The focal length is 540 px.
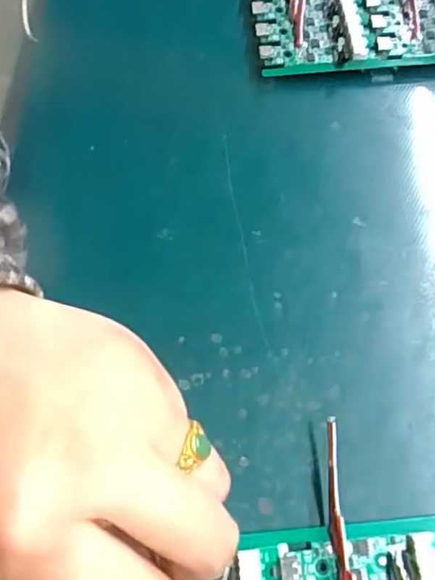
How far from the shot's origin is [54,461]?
0.13 meters

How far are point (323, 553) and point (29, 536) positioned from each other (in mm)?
118

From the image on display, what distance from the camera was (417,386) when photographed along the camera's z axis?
0.736ft

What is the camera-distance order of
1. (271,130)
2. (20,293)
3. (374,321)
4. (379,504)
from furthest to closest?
(271,130) → (374,321) → (379,504) → (20,293)

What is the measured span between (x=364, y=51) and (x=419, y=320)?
0.475 ft

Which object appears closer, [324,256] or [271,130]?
[324,256]

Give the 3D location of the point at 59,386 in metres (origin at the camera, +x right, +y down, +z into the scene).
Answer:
(-0.042, 0.025, 0.145)

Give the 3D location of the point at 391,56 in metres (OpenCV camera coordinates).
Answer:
(0.092, -0.124, 0.280)

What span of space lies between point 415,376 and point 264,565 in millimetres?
95

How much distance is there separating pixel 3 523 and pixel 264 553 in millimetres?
109

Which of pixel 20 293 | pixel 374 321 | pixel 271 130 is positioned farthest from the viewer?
pixel 271 130

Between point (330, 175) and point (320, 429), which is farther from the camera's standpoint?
point (330, 175)

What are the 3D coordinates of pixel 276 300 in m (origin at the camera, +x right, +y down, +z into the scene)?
(0.027, 0.005, 0.241)

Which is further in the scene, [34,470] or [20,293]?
[20,293]

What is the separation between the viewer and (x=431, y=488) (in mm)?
211

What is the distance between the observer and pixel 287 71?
0.919 feet

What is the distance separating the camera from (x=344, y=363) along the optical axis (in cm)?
23.0

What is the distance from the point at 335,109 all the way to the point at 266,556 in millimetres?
211

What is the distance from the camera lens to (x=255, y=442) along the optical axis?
220 millimetres

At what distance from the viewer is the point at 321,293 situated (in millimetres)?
241

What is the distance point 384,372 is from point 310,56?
0.553 ft

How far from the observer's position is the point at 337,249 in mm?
248

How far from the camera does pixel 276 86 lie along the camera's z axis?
287mm
